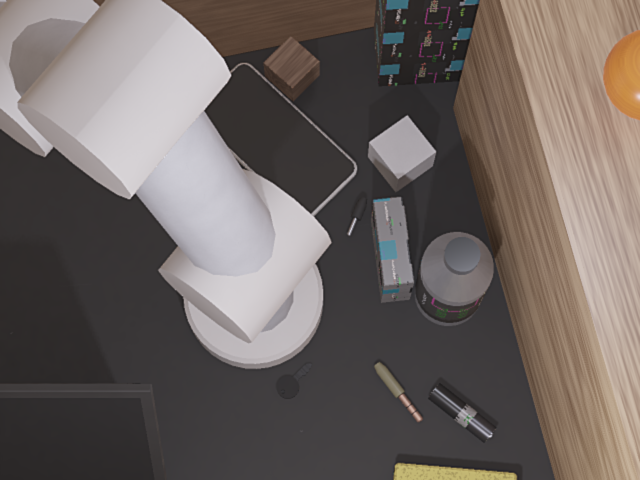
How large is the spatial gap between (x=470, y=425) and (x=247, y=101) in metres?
0.374

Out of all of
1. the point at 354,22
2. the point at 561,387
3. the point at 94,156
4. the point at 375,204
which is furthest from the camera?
the point at 354,22

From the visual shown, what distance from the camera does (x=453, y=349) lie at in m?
1.369

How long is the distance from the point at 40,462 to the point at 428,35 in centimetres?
50.1

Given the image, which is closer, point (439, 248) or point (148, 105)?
point (148, 105)

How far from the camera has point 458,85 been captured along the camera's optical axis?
1434mm

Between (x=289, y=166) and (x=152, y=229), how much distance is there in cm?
14.3

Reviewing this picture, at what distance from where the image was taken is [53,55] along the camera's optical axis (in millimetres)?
1006

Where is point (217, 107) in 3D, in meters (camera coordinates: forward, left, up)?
(1.421, 0.098, 0.127)

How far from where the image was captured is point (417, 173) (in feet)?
4.586

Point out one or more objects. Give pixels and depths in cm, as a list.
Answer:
- block [401, 153]: 137.1 cm
- battery [462, 413]: 133.6 cm

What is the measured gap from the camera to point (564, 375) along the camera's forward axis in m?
1.189

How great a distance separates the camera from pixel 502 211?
1295 millimetres

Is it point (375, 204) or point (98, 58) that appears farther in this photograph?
point (375, 204)

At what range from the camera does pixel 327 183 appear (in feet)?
4.597

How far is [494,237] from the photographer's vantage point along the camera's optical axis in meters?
1.365

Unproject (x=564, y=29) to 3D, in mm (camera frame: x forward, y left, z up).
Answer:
(1100, -182, 157)

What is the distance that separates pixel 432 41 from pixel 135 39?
447 mm
